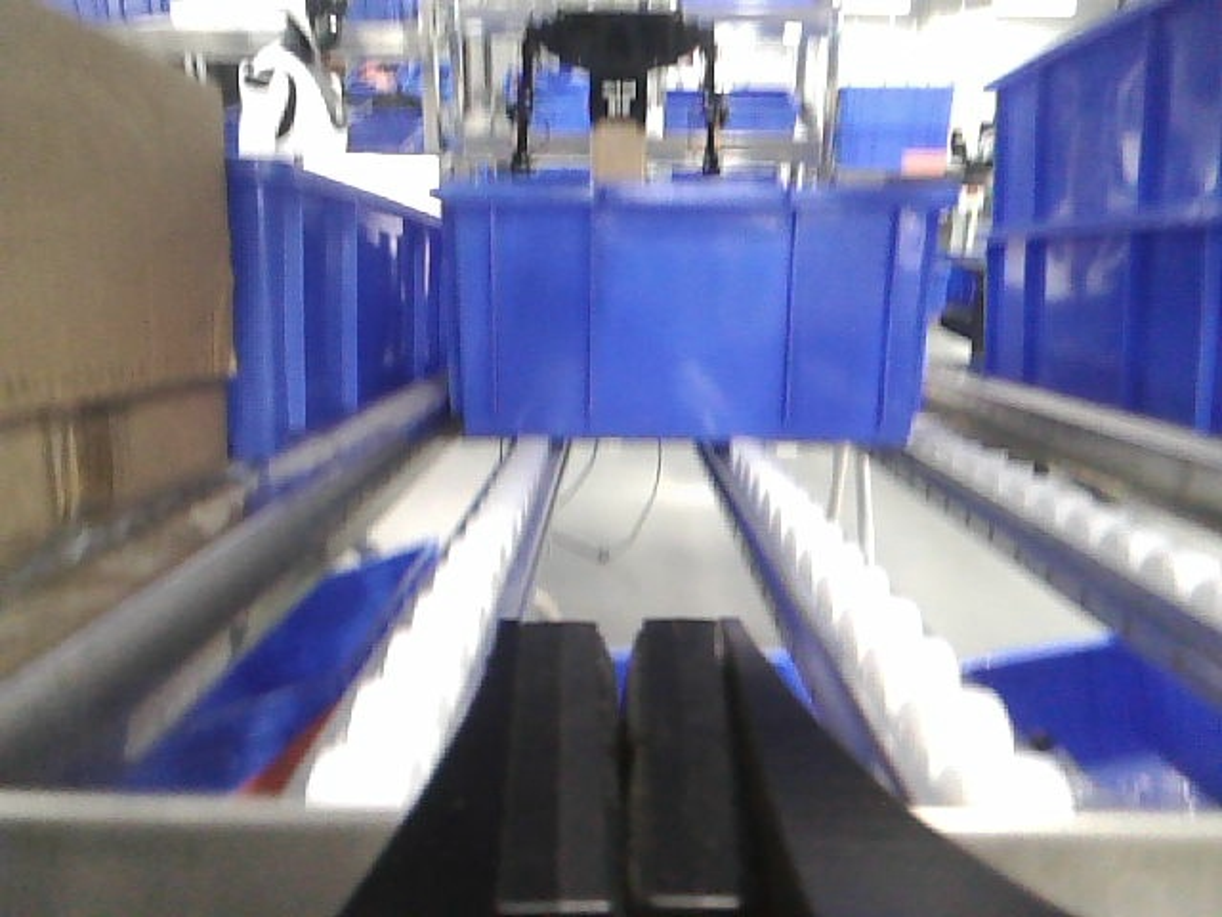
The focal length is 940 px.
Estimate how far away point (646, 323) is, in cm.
63.6
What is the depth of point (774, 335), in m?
0.636
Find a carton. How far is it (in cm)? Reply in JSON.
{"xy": [96, 287], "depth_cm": 32.6}
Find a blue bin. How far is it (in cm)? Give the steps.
Pixel: (690, 306)
Edges: (450, 308), (925, 312)
Span in the image = sqrt((925 - 450)^2 + (312 - 308)^2) = 475 px
Actual span ≈ 32.1 cm
Distance = focal length * actual span / span in the image = 940 * 32.1 / 475 = 63.5 cm
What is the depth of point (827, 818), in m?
0.072
